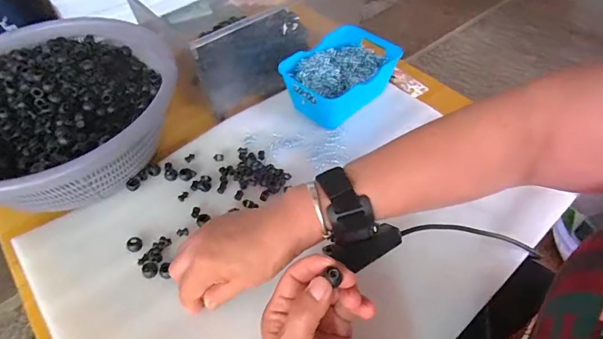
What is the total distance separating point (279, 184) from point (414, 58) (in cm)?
120.8

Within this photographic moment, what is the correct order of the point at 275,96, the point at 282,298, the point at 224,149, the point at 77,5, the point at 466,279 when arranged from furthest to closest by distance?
the point at 77,5, the point at 275,96, the point at 224,149, the point at 466,279, the point at 282,298

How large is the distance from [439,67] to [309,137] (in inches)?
44.13

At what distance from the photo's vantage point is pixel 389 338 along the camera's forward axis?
0.36 metres

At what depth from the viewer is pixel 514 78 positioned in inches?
55.40

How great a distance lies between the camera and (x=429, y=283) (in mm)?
394

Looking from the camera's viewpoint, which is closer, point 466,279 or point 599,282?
point 599,282

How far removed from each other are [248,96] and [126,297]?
323 millimetres

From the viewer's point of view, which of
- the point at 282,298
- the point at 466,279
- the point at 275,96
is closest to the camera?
the point at 282,298

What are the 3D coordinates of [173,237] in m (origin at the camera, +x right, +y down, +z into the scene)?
(-0.139, 0.074, 0.430)

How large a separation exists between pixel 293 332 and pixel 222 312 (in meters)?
0.12

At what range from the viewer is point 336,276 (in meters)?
0.29

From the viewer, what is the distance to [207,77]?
559mm

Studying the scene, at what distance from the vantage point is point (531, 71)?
1.46m

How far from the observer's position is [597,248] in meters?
0.22

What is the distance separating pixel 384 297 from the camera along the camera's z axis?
0.38 meters

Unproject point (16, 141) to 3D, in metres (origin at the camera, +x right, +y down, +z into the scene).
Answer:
(-0.318, -0.031, 0.443)

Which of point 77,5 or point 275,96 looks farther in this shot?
point 77,5

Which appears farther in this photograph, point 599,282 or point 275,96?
point 275,96

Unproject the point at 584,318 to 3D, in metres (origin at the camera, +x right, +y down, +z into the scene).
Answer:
(0.139, 0.073, 0.195)

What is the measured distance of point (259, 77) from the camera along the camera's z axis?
0.60m

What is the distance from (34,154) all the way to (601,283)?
19.32 inches

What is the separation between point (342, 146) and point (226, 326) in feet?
0.85
